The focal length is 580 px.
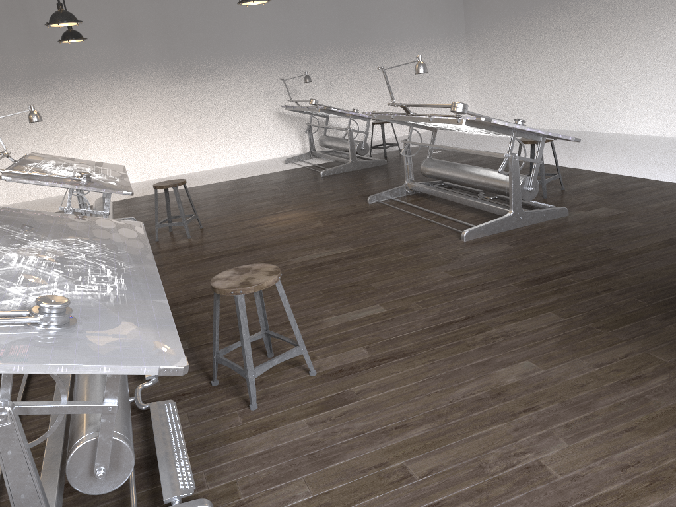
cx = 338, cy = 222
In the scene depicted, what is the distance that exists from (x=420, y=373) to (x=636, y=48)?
6.90 metres

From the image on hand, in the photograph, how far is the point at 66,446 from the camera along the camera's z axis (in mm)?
2211

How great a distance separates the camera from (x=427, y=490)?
1893 mm

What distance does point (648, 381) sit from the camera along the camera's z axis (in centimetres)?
233

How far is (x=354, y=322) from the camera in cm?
321

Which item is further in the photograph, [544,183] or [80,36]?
[80,36]

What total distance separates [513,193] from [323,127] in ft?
17.9

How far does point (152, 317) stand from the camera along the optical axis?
1.90 m

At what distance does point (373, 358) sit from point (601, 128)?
23.3ft

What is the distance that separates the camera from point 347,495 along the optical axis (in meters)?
1.92

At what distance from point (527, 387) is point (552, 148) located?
351cm

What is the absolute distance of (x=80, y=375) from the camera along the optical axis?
2237 mm

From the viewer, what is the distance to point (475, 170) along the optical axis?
16.9 feet

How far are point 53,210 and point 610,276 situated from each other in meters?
7.07

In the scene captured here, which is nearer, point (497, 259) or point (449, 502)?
point (449, 502)

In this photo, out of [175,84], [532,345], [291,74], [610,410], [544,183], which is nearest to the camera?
[610,410]

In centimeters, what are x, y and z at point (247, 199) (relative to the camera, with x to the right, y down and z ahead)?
(-108, -29, 697)

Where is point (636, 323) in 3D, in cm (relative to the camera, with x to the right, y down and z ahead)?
(144, 48, 281)

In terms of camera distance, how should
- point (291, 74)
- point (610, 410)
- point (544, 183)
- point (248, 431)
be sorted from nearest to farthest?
1. point (610, 410)
2. point (248, 431)
3. point (544, 183)
4. point (291, 74)

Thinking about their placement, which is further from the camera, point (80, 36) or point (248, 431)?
point (80, 36)

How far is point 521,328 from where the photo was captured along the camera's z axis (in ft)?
9.52

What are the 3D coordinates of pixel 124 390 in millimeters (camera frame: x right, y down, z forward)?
(-788, 618, 2158)

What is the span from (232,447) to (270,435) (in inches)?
6.0
